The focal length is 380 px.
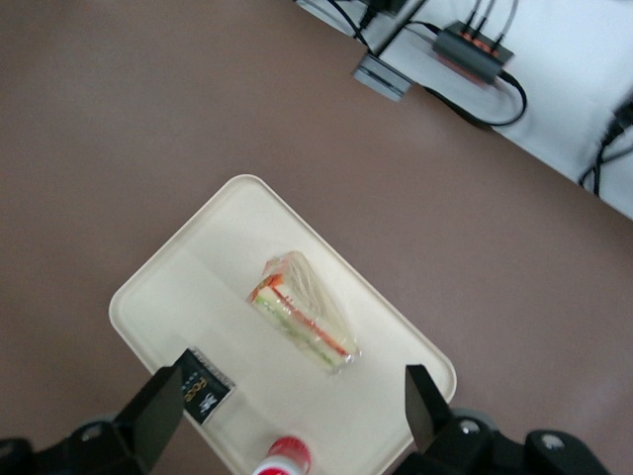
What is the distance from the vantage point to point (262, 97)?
526 mm

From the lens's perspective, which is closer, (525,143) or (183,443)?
(183,443)

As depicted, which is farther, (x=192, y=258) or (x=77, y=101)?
(x=77, y=101)

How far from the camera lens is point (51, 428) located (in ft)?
1.548

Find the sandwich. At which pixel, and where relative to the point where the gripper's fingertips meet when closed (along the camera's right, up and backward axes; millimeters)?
[303,313], offset (-8, -23, -234)

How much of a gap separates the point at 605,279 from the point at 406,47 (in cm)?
38.9

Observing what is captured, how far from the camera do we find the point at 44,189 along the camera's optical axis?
0.534 m

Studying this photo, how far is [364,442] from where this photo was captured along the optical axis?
43.4 centimetres

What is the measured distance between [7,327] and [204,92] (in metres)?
0.412

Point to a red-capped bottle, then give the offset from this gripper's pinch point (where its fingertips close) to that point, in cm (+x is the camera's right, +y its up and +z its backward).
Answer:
[287, 458], offset (-2.4, -16.8, -22.5)

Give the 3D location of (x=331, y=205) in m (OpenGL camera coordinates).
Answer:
(0.014, 0.042, -0.490)

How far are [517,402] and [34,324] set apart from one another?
0.611m

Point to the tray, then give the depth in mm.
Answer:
(188, 287), 488 mm

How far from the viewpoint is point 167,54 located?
1.817 ft

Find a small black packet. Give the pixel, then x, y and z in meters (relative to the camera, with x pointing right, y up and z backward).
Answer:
(202,388), at (-0.137, -0.173, -0.437)

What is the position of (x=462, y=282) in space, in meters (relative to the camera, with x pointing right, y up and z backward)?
(0.170, -0.053, -0.457)

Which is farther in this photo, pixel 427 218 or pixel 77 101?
pixel 77 101

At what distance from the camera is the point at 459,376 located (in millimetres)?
438

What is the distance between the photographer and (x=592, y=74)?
19.31 inches

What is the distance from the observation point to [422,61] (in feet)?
1.706

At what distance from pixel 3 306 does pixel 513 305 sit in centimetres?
65.8
